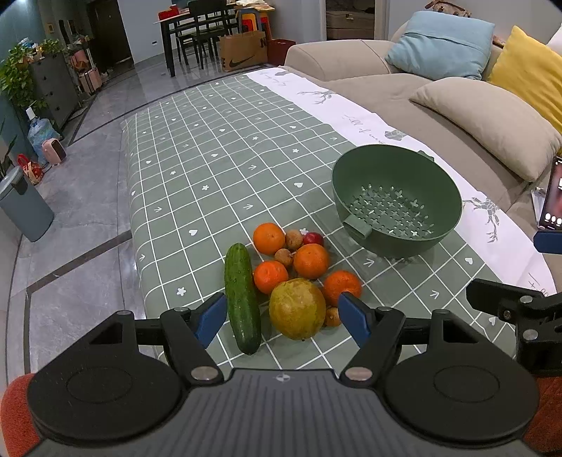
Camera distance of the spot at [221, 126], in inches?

24.2 in

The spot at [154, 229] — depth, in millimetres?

416 mm

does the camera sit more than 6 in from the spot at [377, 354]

nope

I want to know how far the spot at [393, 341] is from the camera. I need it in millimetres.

73 mm

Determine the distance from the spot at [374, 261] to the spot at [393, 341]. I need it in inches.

11.4 in

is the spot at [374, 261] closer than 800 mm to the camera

yep

